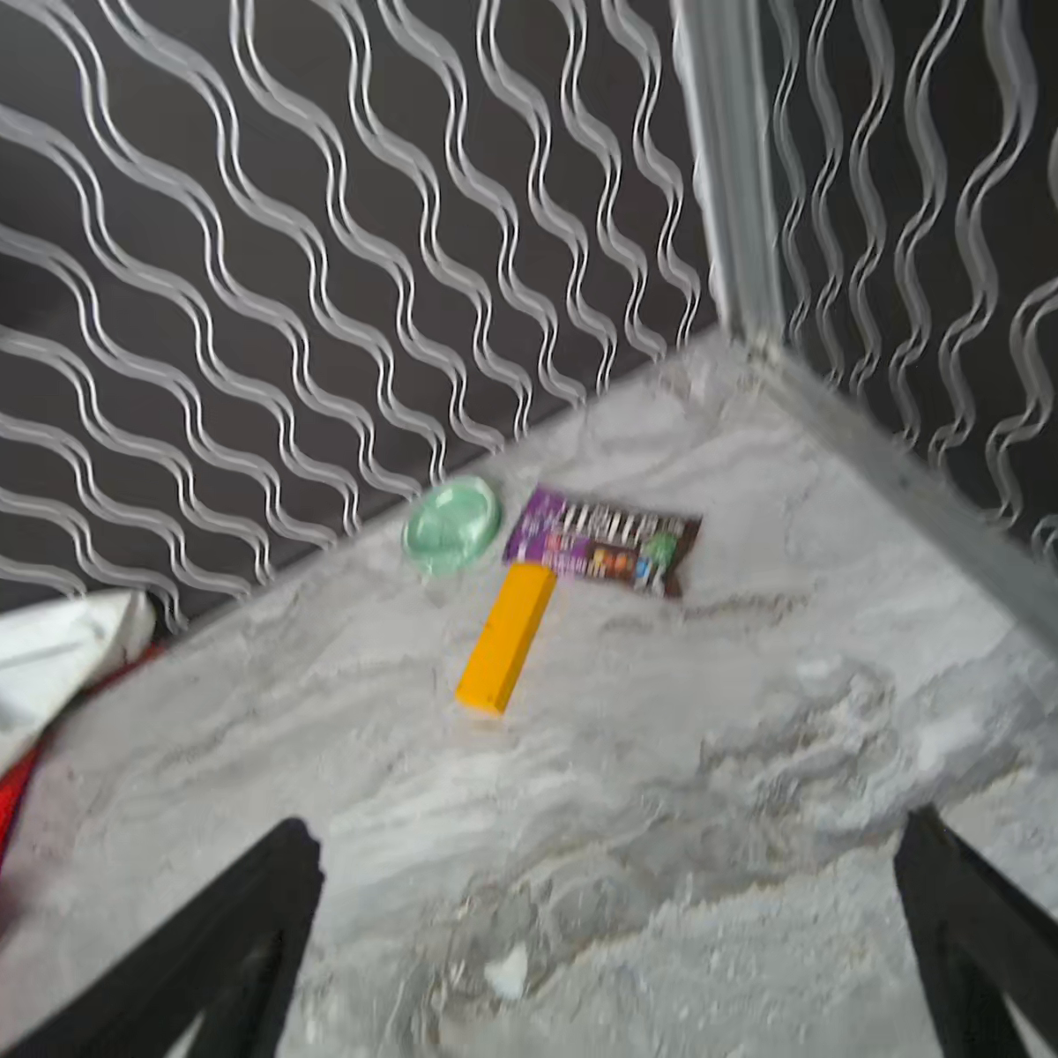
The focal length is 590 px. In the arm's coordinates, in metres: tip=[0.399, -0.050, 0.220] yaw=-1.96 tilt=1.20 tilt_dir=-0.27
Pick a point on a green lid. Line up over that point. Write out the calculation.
Green lid: at (458, 512)
Where the gripper would land: (750, 979)
Gap right in the picture ~ -0.167 m
Gap up in the picture ~ 0.263 m
Picture right, in the arm's axes = (cos(yaw), sin(yaw)) = (cos(-1.96), sin(-1.96)) = (-0.379, -0.925)
Picture up, in the arm's axes = (-sin(yaw), cos(yaw)) = (0.925, -0.379)
Move = gap right * picture right + gap up * picture up = -0.167 * (-0.379, -0.925) + 0.263 * (0.925, -0.379) = (0.307, 0.055) m
Goal = tip + move = (0.399, -0.050) + (0.307, 0.055) = (0.706, 0.005) m
Distance to move = sqrt(0.307**2 + 0.055**2) = 0.312 m
Lined up already (within 0.02 m)? 0.312 >= 0.02, so no
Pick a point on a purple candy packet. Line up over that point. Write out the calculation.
Purple candy packet: at (582, 538)
Where the gripper would land: (750, 979)
Gap right in the picture ~ -0.072 m
Gap up in the picture ~ 0.220 m
Picture right, in the arm's axes = (cos(yaw), sin(yaw)) = (cos(-1.96), sin(-1.96)) = (-0.379, -0.925)
Picture up, in the arm's axes = (-sin(yaw), cos(yaw)) = (0.925, -0.379)
Move = gap right * picture right + gap up * picture up = -0.072 * (-0.379, -0.925) + 0.220 * (0.925, -0.379) = (0.231, -0.017) m
Goal = tip + move = (0.399, -0.050) + (0.231, -0.017) = (0.630, -0.067) m
Distance to move = sqrt(0.231**2 + (-0.017)**2) = 0.232 m
Lined up already (within 0.02 m)? 0.232 >= 0.02, so no
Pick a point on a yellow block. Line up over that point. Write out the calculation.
Yellow block: at (500, 651)
Where the gripper would land: (750, 979)
Gap right in the picture ~ -0.124 m
Gap up in the picture ~ 0.153 m
Picture right, in the arm's axes = (cos(yaw), sin(yaw)) = (cos(-1.96), sin(-1.96)) = (-0.379, -0.925)
Picture up, in the arm's axes = (-sin(yaw), cos(yaw)) = (0.925, -0.379)
Move = gap right * picture right + gap up * picture up = -0.124 * (-0.379, -0.925) + 0.153 * (0.925, -0.379) = (0.189, 0.057) m
Goal = tip + move = (0.399, -0.050) + (0.189, 0.057) = (0.588, 0.007) m
Distance to move = sqrt(0.189**2 + 0.057**2) = 0.197 m
Lined up already (within 0.02 m)? 0.197 >= 0.02, so no
